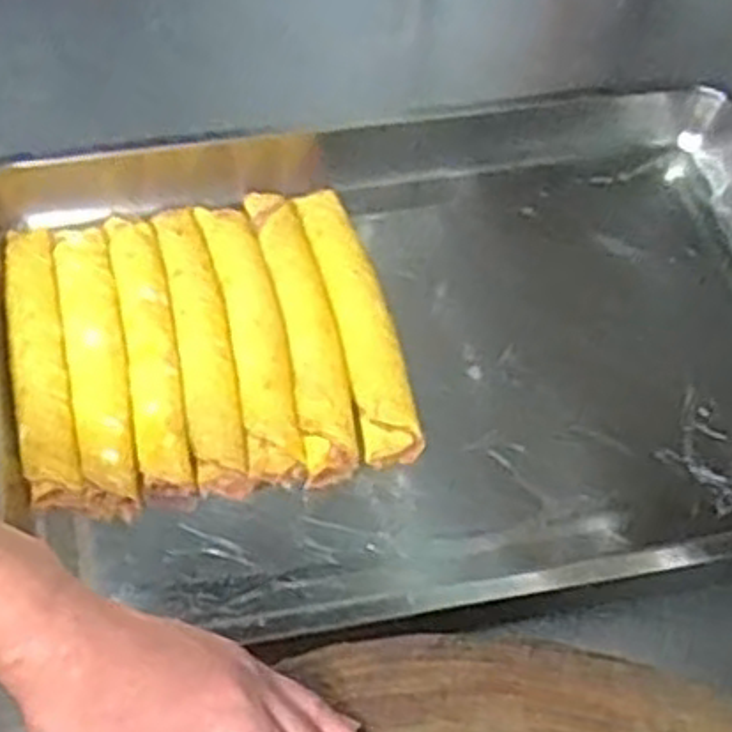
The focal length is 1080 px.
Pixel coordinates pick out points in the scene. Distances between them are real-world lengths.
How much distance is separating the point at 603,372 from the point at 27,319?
1.318 feet

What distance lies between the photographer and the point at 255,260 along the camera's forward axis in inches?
30.09

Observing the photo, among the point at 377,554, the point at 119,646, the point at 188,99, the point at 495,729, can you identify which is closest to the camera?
the point at 119,646

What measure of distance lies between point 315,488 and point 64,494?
155 millimetres

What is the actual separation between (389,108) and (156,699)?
0.561 meters

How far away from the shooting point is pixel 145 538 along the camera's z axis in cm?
64.2

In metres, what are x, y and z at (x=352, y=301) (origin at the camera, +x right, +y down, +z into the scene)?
(-0.010, -0.043, 0.742)

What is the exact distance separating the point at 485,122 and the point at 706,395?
10.96 inches

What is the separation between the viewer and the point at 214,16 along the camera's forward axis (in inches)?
38.07

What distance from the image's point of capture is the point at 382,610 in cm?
58.5

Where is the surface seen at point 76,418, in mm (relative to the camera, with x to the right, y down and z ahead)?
(-180, 32, 662)

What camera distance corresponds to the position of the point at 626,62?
122.8cm

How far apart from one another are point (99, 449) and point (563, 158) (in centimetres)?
46.6

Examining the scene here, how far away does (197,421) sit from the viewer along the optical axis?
674 mm

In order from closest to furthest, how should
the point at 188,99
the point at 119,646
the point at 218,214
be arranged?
1. the point at 119,646
2. the point at 218,214
3. the point at 188,99

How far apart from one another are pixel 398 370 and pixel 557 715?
27.1 centimetres

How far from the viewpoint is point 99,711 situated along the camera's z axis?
39.2 cm

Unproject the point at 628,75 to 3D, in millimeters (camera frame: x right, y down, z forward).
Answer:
(283, -315, 1224)

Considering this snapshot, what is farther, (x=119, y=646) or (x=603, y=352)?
(x=603, y=352)

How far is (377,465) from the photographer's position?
0.694m

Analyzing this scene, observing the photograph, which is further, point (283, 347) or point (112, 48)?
point (112, 48)

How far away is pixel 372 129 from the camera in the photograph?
0.843 metres

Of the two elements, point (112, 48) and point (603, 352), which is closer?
point (603, 352)
